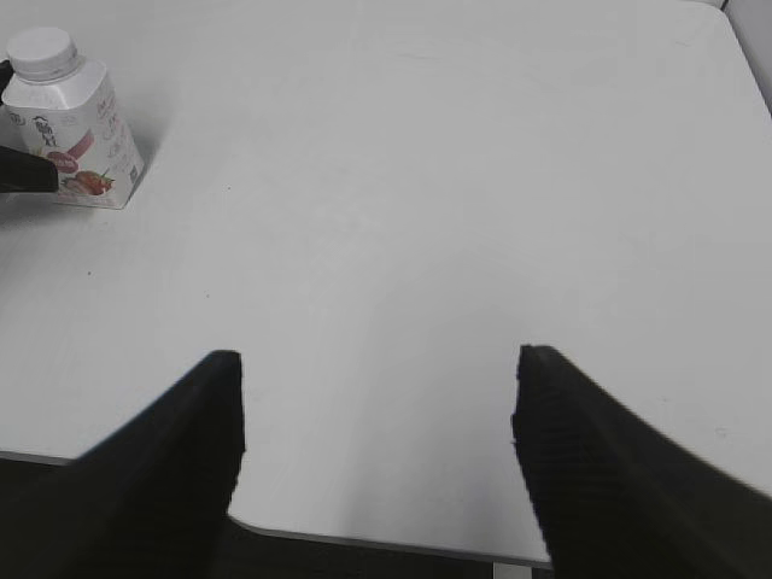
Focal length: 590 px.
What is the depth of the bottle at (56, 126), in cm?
38.4
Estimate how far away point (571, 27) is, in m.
0.626
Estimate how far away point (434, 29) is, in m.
0.614
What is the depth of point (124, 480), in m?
0.074
